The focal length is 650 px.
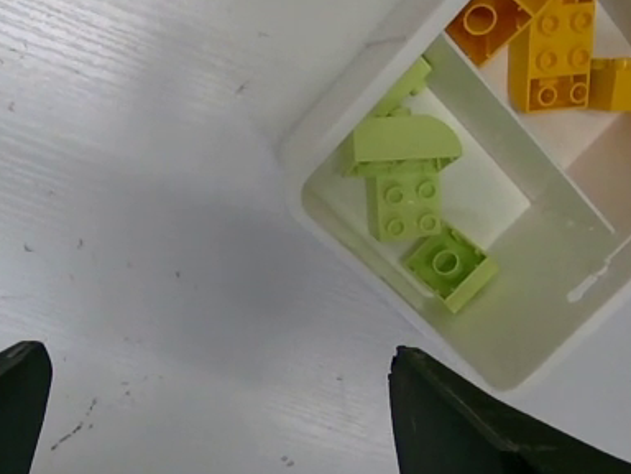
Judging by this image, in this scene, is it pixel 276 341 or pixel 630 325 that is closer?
pixel 276 341

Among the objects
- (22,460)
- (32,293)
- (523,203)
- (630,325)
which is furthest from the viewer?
(630,325)

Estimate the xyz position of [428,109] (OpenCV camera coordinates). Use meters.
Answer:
(0.054, -0.062, 0.332)

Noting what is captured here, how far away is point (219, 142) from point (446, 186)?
119 millimetres

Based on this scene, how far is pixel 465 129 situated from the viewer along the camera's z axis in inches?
13.38

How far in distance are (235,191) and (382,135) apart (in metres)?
0.081

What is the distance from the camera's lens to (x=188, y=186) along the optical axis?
0.319 metres

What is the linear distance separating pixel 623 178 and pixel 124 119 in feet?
0.782

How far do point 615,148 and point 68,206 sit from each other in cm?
27.3

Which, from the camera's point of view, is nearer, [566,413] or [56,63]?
[56,63]

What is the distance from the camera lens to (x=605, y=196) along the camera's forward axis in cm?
32.7

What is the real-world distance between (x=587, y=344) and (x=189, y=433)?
0.782ft

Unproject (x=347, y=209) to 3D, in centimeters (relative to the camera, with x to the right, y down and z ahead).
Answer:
(1.5, -1.3, 33.5)

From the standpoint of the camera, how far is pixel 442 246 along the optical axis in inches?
13.28

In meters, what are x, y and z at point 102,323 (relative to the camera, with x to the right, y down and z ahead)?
(-0.111, 0.045, 0.325)

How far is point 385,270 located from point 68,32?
0.613ft

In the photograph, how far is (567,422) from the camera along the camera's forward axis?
0.408 m

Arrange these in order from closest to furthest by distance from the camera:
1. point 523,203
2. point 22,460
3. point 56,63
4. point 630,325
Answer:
point 22,460 → point 56,63 → point 523,203 → point 630,325

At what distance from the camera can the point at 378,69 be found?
0.244 metres

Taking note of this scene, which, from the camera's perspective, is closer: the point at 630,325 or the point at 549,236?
the point at 549,236

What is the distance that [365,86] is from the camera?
0.245m

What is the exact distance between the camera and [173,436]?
35.0 centimetres

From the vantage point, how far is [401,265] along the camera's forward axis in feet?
1.144
